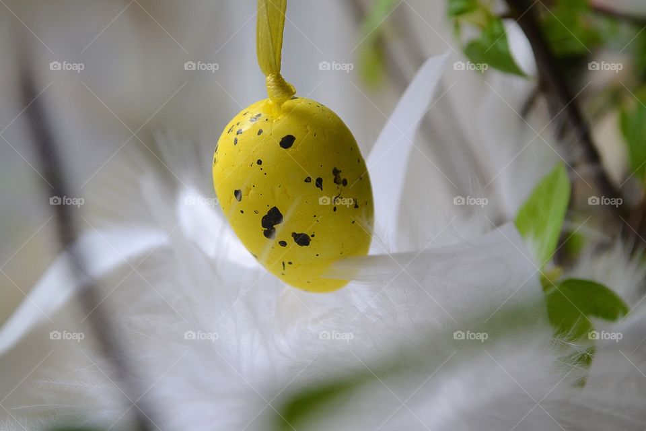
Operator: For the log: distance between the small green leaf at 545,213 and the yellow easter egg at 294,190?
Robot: 0.06 metres
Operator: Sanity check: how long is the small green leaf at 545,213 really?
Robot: 0.02 metres
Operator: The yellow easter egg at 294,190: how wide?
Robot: 0.03 metres
